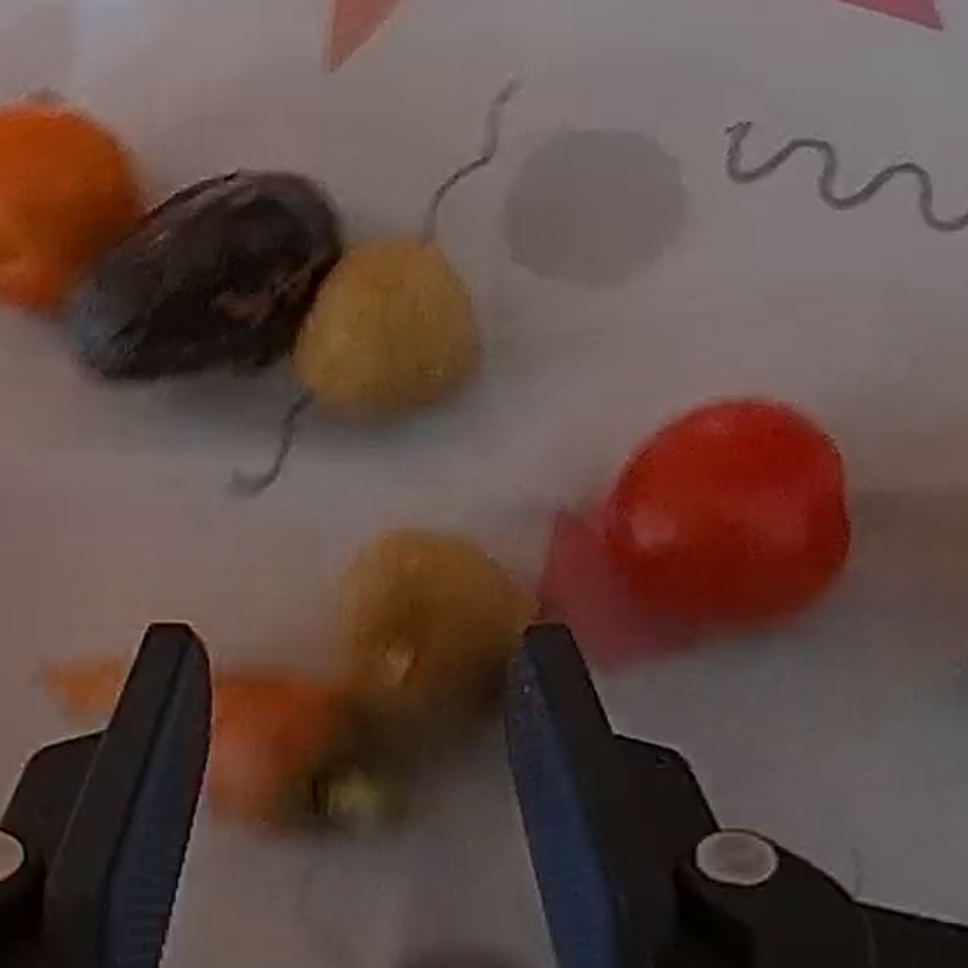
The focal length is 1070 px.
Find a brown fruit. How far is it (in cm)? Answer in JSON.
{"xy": [392, 343], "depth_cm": 15.3}
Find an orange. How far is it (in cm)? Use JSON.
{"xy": [33, 187], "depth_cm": 18.2}
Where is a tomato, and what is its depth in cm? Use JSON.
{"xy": [730, 524], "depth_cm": 12.0}
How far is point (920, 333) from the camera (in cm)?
13.9
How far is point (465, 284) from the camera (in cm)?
17.5
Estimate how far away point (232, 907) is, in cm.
13.8
